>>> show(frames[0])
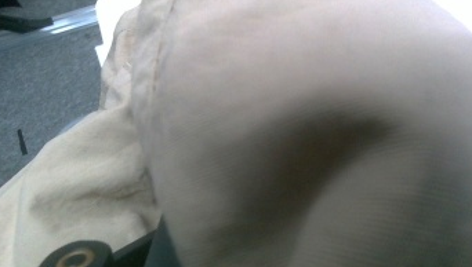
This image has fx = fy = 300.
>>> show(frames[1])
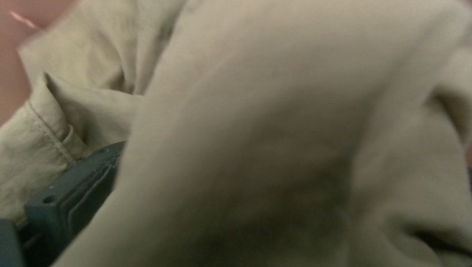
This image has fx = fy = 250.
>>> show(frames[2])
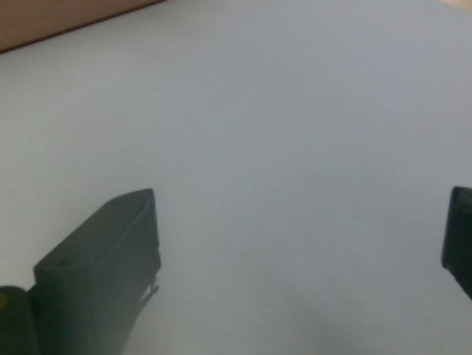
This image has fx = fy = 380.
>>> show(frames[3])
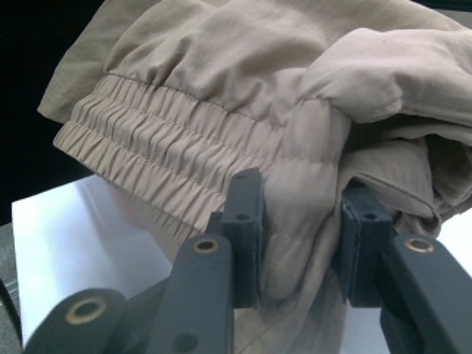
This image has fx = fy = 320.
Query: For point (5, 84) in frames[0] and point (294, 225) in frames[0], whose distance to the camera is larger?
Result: point (5, 84) in frames[0]
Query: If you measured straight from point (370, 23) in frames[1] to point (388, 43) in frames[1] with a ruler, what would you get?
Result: 0.015 m
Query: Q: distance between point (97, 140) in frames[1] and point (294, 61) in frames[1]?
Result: 0.126 m
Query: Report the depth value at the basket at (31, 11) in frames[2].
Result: 0.311 m
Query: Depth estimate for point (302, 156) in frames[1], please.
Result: 0.118 m
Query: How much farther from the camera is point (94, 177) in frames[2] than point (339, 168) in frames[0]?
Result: 0.155 m
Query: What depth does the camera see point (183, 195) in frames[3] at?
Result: 0.141 m
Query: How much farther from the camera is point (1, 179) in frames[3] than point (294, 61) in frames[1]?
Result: 1.002 m
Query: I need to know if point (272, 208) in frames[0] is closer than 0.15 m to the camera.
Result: yes
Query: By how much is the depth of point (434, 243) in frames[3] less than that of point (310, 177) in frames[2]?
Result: 0.135 m
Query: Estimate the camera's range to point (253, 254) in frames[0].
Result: 0.064 m
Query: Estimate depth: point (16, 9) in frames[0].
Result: 1.168 m
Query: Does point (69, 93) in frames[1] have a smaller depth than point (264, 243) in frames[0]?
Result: no
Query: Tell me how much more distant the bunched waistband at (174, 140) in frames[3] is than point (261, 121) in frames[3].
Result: 0.027 m
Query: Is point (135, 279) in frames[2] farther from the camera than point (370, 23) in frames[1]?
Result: no
